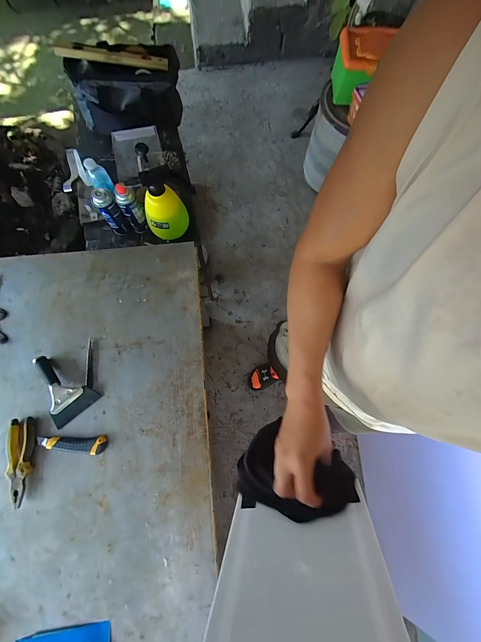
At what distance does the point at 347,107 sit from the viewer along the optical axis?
125.6 cm

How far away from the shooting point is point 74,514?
62.5 cm

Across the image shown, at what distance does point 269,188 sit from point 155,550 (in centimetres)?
182.1

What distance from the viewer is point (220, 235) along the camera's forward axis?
63.02 inches

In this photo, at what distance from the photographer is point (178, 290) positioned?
74.6 cm

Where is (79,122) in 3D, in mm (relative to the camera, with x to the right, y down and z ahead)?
(-638, -786, 1064)

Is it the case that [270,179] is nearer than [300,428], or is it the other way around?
[300,428]

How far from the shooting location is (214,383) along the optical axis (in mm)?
1429

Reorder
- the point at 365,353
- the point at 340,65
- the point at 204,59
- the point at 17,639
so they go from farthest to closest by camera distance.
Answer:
the point at 204,59, the point at 340,65, the point at 17,639, the point at 365,353

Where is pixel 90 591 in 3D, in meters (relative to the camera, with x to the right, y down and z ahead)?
(-0.329, 0.592, 0.589)

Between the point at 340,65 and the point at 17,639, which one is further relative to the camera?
the point at 340,65

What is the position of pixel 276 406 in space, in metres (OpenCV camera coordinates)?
(0.189, 0.448, 1.411)

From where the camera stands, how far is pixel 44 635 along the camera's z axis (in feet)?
1.87

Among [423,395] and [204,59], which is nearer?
[423,395]

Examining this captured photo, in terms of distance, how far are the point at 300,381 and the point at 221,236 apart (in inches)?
53.09

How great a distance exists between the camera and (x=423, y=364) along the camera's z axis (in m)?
0.29

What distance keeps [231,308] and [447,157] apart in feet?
4.50

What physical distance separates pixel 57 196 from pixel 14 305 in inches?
41.76

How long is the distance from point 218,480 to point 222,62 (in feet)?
8.80

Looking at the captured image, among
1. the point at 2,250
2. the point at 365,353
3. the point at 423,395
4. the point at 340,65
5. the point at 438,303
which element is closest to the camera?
the point at 438,303

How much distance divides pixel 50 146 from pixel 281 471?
2082 mm

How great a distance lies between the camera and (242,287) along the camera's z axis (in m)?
1.57

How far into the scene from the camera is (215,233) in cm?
159.7
